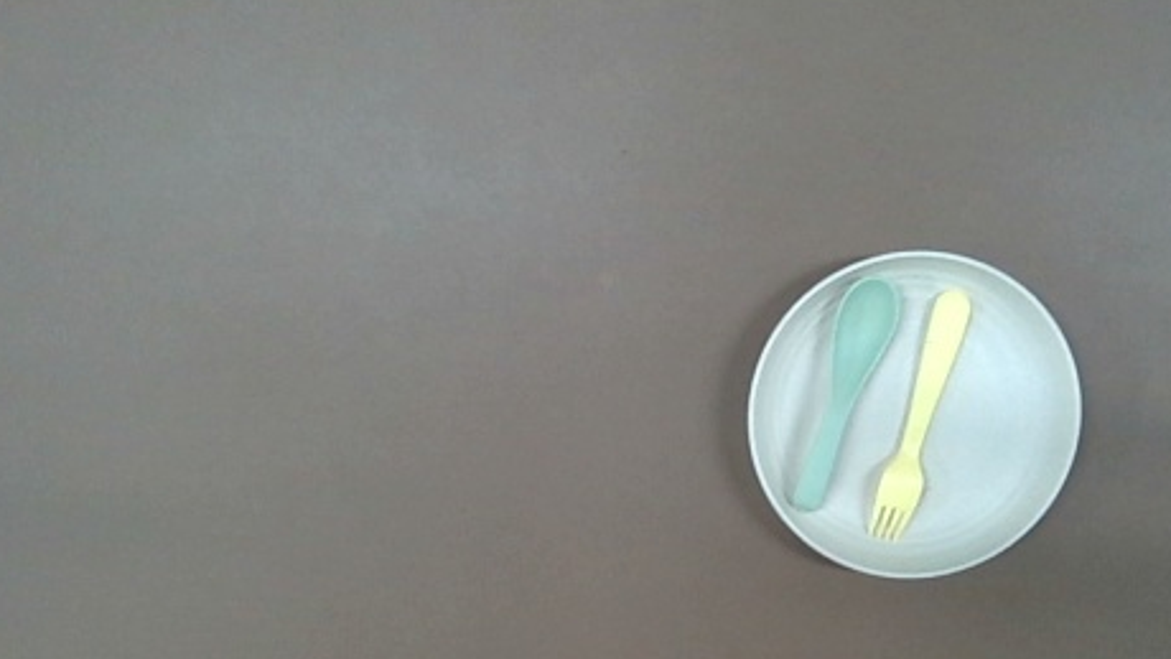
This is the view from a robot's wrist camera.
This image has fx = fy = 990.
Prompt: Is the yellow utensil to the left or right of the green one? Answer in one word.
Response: Right

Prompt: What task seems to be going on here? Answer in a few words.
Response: Sorting or moving tableware

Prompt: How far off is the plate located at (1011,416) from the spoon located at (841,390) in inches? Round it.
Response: 4 inches

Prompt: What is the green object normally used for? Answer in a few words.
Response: Scooping up food

